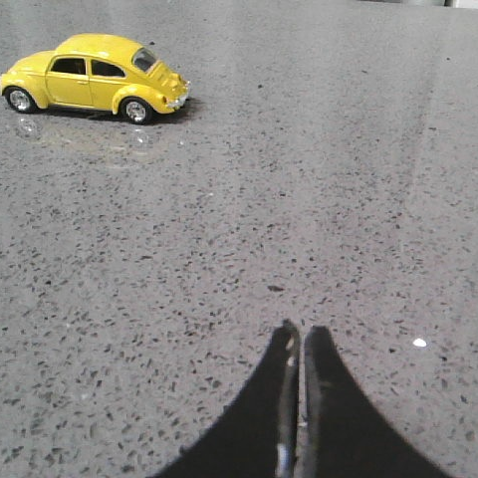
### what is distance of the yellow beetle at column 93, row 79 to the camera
28 centimetres.

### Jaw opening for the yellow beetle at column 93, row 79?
4 centimetres.

